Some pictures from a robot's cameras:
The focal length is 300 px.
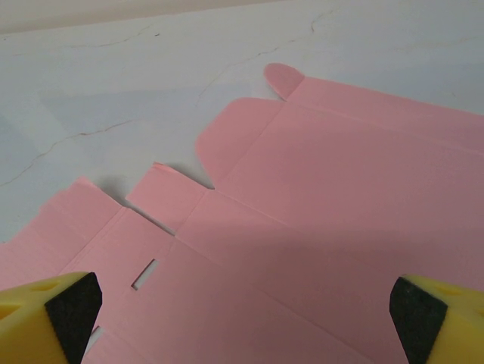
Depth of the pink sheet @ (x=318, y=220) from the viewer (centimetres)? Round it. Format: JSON {"answer_cm": 18}
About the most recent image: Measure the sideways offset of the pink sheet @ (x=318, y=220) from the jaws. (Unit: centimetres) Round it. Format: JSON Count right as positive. {"right_cm": 4}
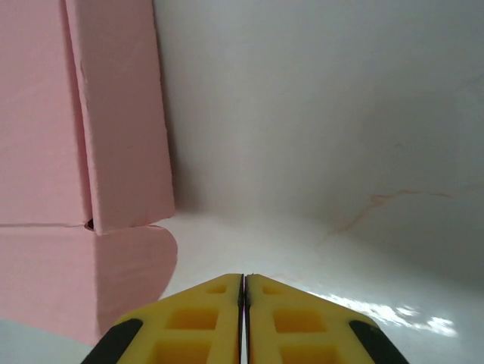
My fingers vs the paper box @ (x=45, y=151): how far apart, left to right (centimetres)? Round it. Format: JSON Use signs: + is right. {"right_cm": -7}
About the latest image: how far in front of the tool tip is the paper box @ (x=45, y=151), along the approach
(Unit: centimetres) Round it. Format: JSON {"answer_cm": 3}
